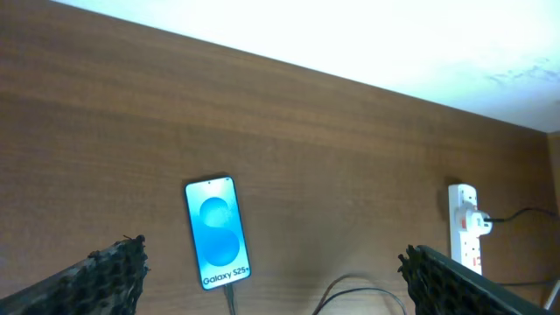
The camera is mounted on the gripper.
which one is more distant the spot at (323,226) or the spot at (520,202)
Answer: spot at (520,202)
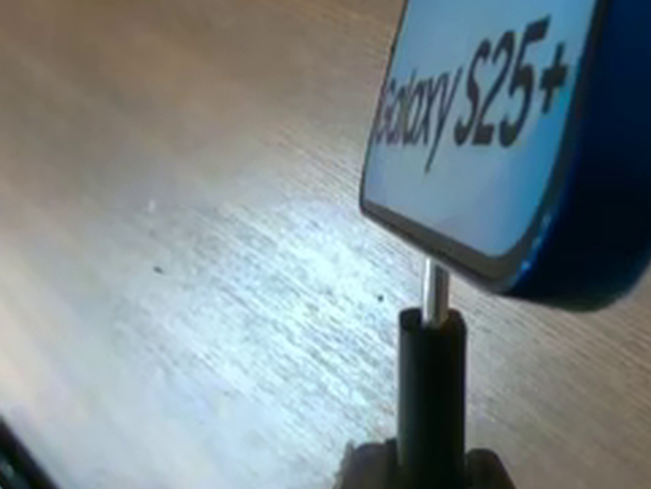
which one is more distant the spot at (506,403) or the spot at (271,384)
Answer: spot at (271,384)
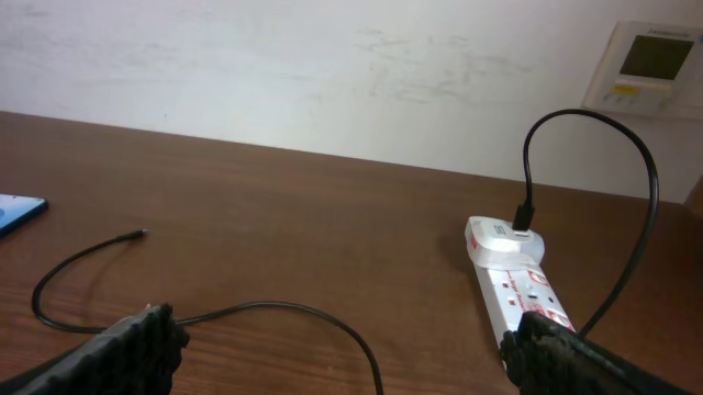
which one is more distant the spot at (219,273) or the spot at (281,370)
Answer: spot at (219,273)
